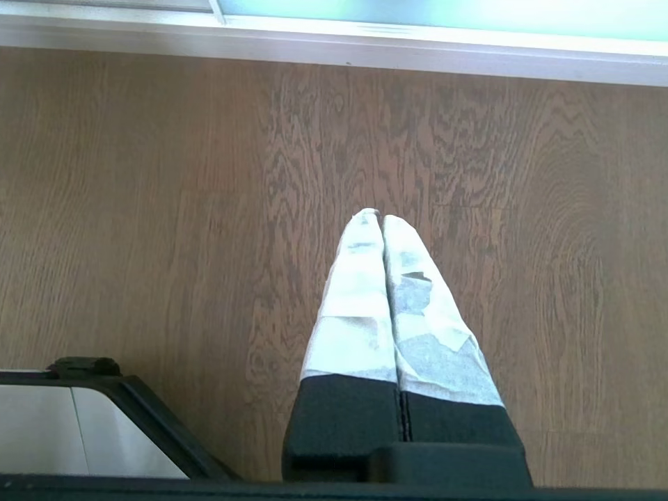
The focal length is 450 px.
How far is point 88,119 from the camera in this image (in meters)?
0.729

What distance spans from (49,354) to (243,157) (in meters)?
0.419

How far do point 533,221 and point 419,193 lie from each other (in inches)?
7.28

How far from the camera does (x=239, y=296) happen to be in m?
0.686

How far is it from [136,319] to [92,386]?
0.272 meters

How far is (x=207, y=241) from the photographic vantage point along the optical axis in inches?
27.51

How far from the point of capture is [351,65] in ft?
2.429

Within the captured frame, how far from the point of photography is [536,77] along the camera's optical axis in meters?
0.734

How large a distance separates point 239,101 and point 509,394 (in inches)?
24.62

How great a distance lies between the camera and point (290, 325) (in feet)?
2.231

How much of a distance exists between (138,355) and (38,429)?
0.874ft

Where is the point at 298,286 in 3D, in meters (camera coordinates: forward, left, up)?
(0.689, 0.055, -0.055)

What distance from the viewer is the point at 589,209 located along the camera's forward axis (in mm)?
708

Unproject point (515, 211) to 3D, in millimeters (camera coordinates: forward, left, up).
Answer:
(706, -288, 61)

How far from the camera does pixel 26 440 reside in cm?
40.5

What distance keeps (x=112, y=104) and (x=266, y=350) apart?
47.3 centimetres

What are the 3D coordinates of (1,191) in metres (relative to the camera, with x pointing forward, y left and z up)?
(0.709, 0.530, 0.093)

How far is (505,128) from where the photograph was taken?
0.725 m
